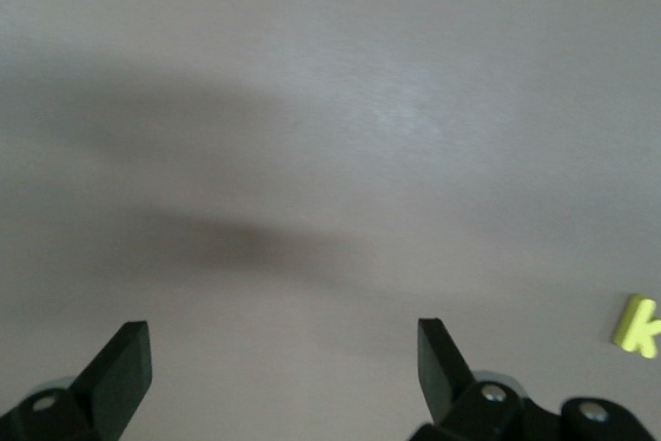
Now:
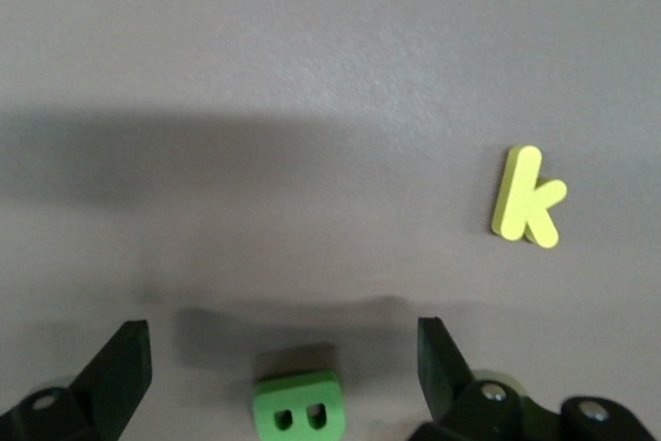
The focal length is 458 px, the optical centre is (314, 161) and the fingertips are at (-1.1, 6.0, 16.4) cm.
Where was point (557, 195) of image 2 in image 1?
[660, 328]
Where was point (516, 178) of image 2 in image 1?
[636, 316]
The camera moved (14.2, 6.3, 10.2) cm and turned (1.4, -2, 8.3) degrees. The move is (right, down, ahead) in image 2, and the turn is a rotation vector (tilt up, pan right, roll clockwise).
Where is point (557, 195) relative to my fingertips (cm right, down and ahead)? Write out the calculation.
Match in image 1: (660, 328)
Lens distortion: small
Without the rotation = (660, 328) rotated by (-1.4, 2, -8.3) degrees = (711, 291)
Disparity in x = 711 - 557 = 154 px
Pixels from centre = 711 - 314 = 397 px
Depth = (focal length · move right - pixels from centre · move ahead) / disparity = (458 · 14.2 - 397 · 10.2) / 154 = (6503.6 - 4049.4) / 154 = 2454.2 / 154 = 15.9 cm
Right of the camera = (x - centre x) · depth / focal length = (557 - 314) · 15.9 / 458 = 8.4 cm
Down from the camera = (y - centre y) · depth / focal length = (195 - 161) · 15.9 / 458 = 1.2 cm
Offset = (right, down, depth) - fingertips = (8.4, 1.2, 15.9) - (-1.1, 6.0, 16.4) = (9.5, -4.8, -0.5) cm
Would the fingertips close on that exact spot? no
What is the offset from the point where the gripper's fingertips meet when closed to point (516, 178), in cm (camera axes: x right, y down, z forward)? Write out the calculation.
Match in image 1: (636, 316)
Lens distortion: small
Without the rotation = (636, 316) rotated by (-1.4, 2, -8.3) degrees = (684, 282)
Disparity in x = 684 - 516 = 168 px
Pixels from centre = 684 - 314 = 370 px
Depth = (focal length · move right - pixels from centre · move ahead) / disparity = (458 · 14.2 - 370 · 10.2) / 168 = (6503.6 - 3774) / 168 = 2729.6 / 168 = 16.2 cm
Right of the camera = (x - centre x) · depth / focal length = (516 - 314) · 16.2 / 458 = 7.1 cm
Down from the camera = (y - centre y) · depth / focal length = (178 - 161) · 16.2 / 458 = 0.6 cm
Offset = (right, down, depth) - fingertips = (7.1, 0.6, 16.2) - (-1.1, 6.0, 16.4) = (8.2, -5.4, -0.2) cm
Would the fingertips close on that exact spot? no
